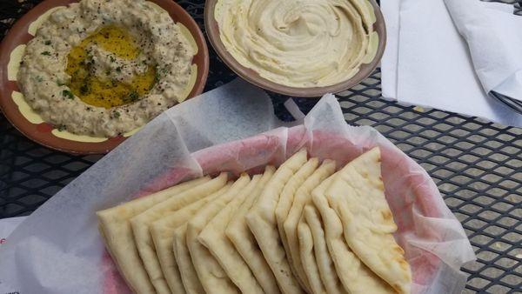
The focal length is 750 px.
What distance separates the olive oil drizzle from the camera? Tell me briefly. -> Depth: 60.1 cm.
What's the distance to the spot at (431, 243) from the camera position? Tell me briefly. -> About 50.2 cm.
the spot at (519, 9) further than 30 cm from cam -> yes
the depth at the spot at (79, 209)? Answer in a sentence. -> Its depth is about 51.5 cm.
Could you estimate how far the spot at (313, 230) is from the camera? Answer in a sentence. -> I'd say 46.8 cm.
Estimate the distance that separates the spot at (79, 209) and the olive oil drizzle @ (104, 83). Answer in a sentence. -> That's roughly 12.7 cm.
